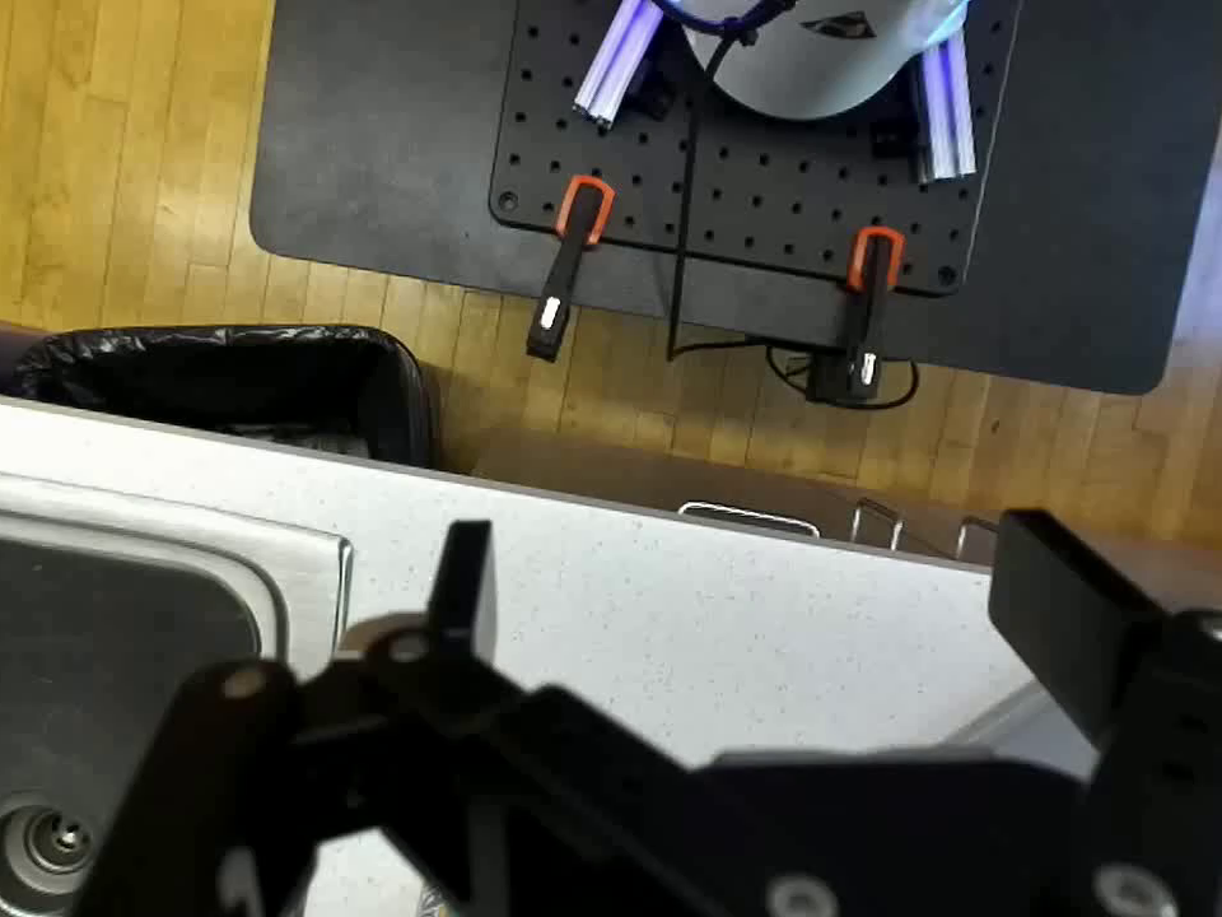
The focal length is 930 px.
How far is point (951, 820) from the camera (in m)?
0.089
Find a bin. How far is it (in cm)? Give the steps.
Location: (257, 381)
Edge pixels: (46, 337), (429, 403)
Apparent size = √((429 - 46)² + (403 - 337)²) = 389 px
Real size ≈ 35.8 cm
Depth = focal length · real size / apparent size = 930 · 35.8 / 389 = 85.6 cm
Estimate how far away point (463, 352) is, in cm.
139.6
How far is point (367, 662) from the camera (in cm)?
11.5
